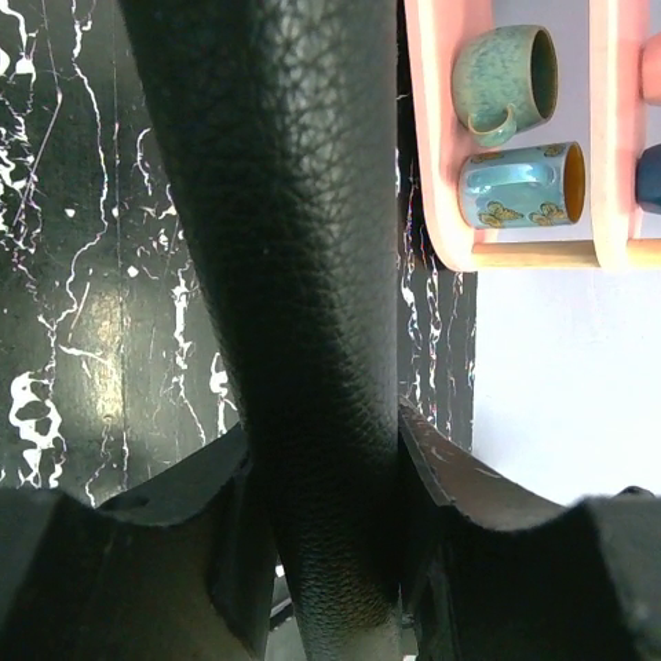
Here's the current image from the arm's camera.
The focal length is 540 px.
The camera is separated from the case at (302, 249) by 0.07 metres.
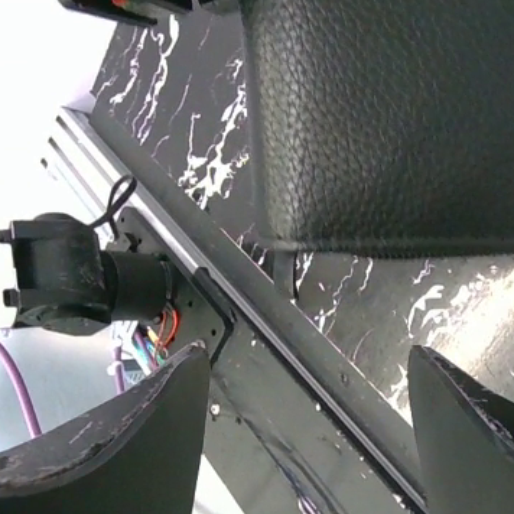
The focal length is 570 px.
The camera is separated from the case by 0.12 metres.
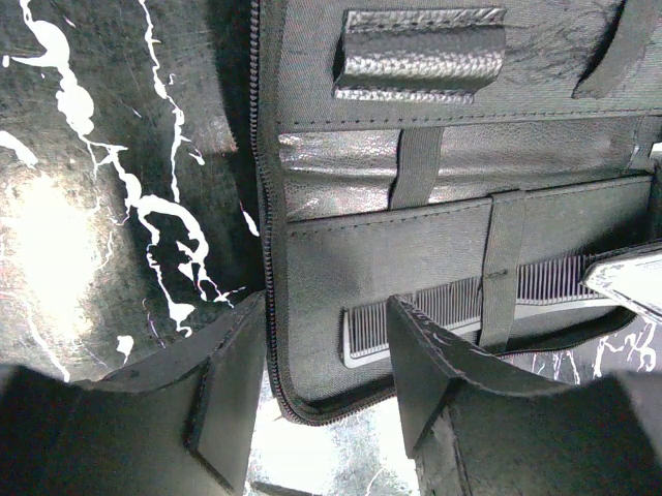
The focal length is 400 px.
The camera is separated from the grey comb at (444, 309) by 0.18 metres.
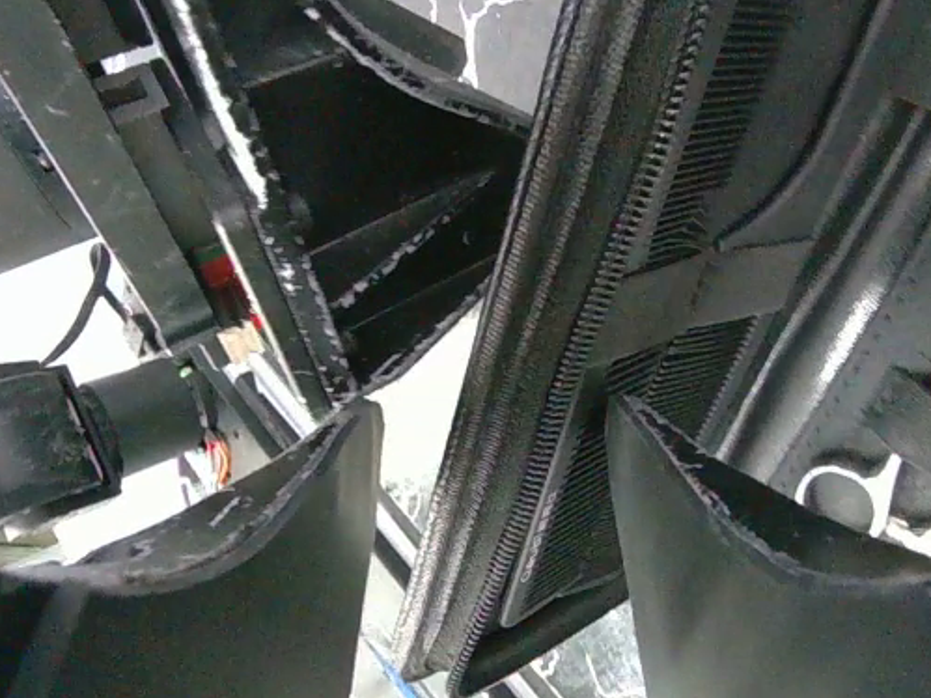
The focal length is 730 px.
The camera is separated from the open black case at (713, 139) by 0.12 metres.
